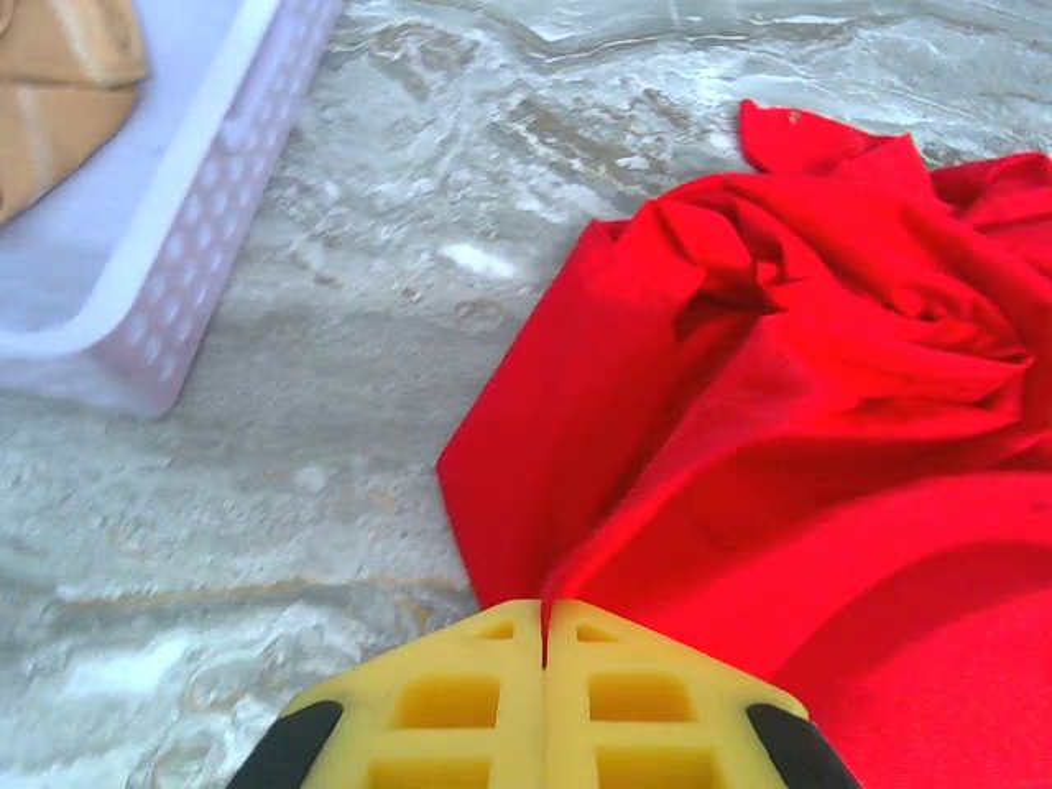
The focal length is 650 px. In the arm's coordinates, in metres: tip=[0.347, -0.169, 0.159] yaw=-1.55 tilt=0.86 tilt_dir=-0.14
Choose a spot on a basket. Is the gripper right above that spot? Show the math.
Basket: pixel (183, 280)
Where the gripper would land: (468, 655)
Error right in the image ~ -0.103 m
Error up in the image ~ 0.113 m
Image right, in the arm's axes = (cos(yaw), sin(yaw)) = (cos(-1.55), sin(-1.55)) = (0.021, -1.000)
Image up, in the arm's axes = (-sin(yaw), cos(yaw)) = (1.000, 0.021)
Move = error right * image right + error up * image up = -0.103 * (0.021, -1.000) + 0.113 * (1.000, 0.021) = (0.111, 0.105) m
Target = tip + move = (0.347, -0.169) + (0.111, 0.105) = (0.458, -0.064) m
Distance to move = sqrt(0.111**2 + 0.105**2) = 0.153 m
Lined up (within 0.02 m)? 0.153 >= 0.02, so no
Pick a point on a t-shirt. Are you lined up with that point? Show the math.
T-shirt: pixel (789, 428)
Where the gripper would land: (468, 655)
Error right in the image ~ 0.100 m
Error up in the image ~ 0.071 m
Image right, in the arm's axes = (cos(yaw), sin(yaw)) = (cos(-1.55), sin(-1.55)) = (0.021, -1.000)
Image up, in the arm's axes = (-sin(yaw), cos(yaw)) = (1.000, 0.021)
Move = error right * image right + error up * image up = 0.100 * (0.021, -1.000) + 0.071 * (1.000, 0.021) = (0.073, -0.099) m
Target = tip + move = (0.347, -0.169) + (0.073, -0.099) = (0.420, -0.268) m
Distance to move = sqrt(0.073**2 + (-0.099)**2) = 0.123 m
Lined up (within 0.02 m)? 0.123 >= 0.02, so no
